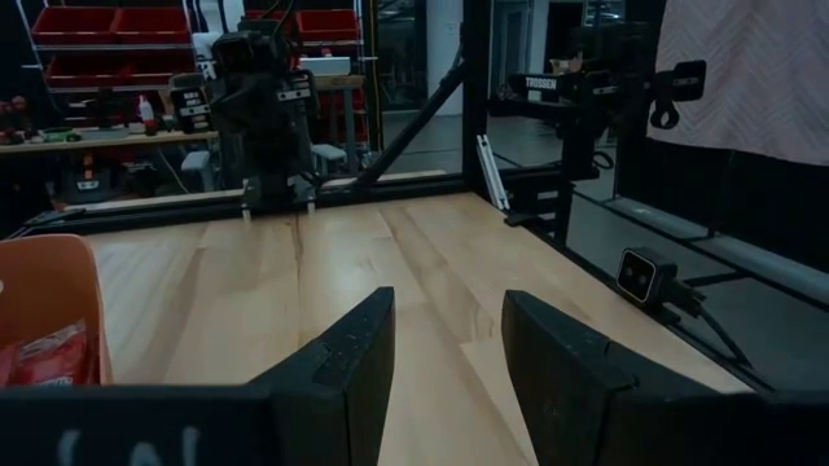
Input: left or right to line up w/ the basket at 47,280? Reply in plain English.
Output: That's left.
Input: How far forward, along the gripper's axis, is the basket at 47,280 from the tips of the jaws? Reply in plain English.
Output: Approximately 20.6 centimetres.
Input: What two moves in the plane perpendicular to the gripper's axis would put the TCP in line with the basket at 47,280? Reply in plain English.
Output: You'd move 31.0 centimetres left and 9.2 centimetres down.
